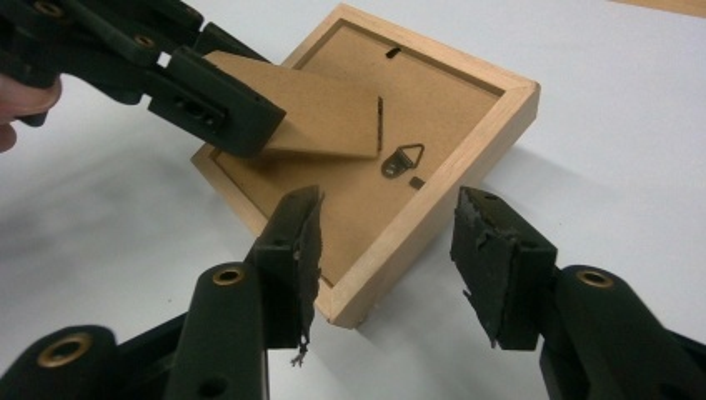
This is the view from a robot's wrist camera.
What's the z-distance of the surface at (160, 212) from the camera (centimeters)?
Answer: 20.9cm.
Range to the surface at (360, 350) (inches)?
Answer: 5.8in.
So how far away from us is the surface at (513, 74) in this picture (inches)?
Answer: 5.8in.
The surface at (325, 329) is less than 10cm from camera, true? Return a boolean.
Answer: False
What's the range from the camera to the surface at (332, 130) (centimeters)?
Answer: 15.1cm.
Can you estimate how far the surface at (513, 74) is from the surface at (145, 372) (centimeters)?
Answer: 15.5cm.
